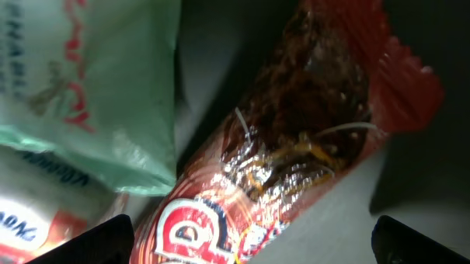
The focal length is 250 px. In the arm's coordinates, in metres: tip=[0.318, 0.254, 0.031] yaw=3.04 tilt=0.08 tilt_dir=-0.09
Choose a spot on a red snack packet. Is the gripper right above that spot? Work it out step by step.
Red snack packet: pixel (344, 90)
Where the gripper would land: (248, 229)
Gap right in the image: about 0.025 m
Gap up in the image: about 0.055 m
Image right, in the arm's axes = (cos(yaw), sin(yaw)) = (cos(3.04), sin(3.04)) = (-0.995, 0.101)
Image up, in the arm's axes = (-sin(yaw), cos(yaw)) = (-0.101, -0.995)
Move = gap right * image right + gap up * image up = 0.025 * (-0.995, 0.101) + 0.055 * (-0.101, -0.995) = (-0.030, -0.052) m
Target = tip + move = (0.318, 0.254) + (-0.030, -0.052) = (0.288, 0.202) m
Length of the move = sqrt((-0.030)^2 + (-0.052)^2) = 0.060 m
Lined up (within 0.02 m)? 0.060 >= 0.02, so no
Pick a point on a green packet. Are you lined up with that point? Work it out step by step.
Green packet: pixel (87, 49)
Where the gripper would land: (248, 229)
Gap right in the image: about -0.033 m
Gap up in the image: about 0.066 m
Image right, in the arm's axes = (cos(yaw), sin(yaw)) = (cos(3.04), sin(3.04)) = (-0.995, 0.101)
Image up, in the arm's axes = (-sin(yaw), cos(yaw)) = (-0.101, -0.995)
Move = gap right * image right + gap up * image up = -0.033 * (-0.995, 0.101) + 0.066 * (-0.101, -0.995) = (0.026, -0.069) m
Target = tip + move = (0.318, 0.254) + (0.026, -0.069) = (0.344, 0.185) m
Length of the move = sqrt(0.026^2 + (-0.069)^2) = 0.074 m
Lined up (within 0.02 m)? 0.074 >= 0.02, so no
